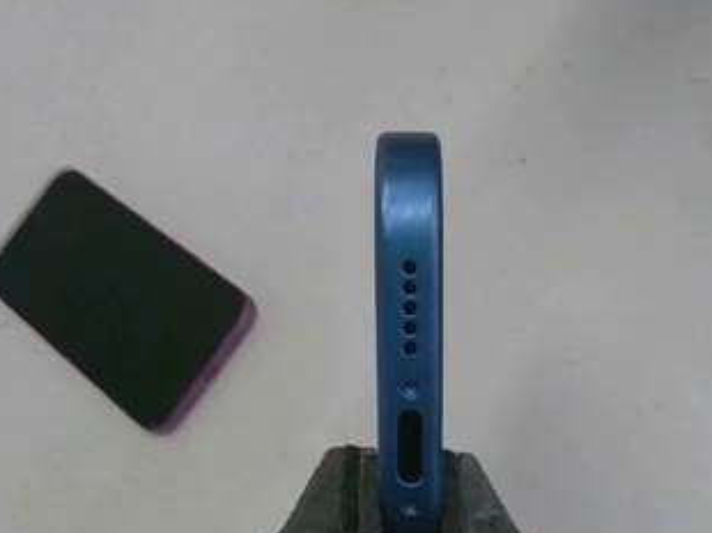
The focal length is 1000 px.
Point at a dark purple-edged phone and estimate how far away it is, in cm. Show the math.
Location: (120, 299)
Opposite edges: (72, 361), (166, 234)
Size in the image = √((166 − 72)² + (361 − 234)²) = 158 px
Physical size ≈ 6.9 cm
Distance from the camera = focal length × physical size ÷ size in the image = 1000 × 6.9 ÷ 158 = 43.7 cm
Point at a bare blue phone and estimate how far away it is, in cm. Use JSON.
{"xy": [409, 274], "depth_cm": 10.6}
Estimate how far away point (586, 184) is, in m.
0.373
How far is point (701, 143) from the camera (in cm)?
36.0
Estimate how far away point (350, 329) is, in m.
0.392
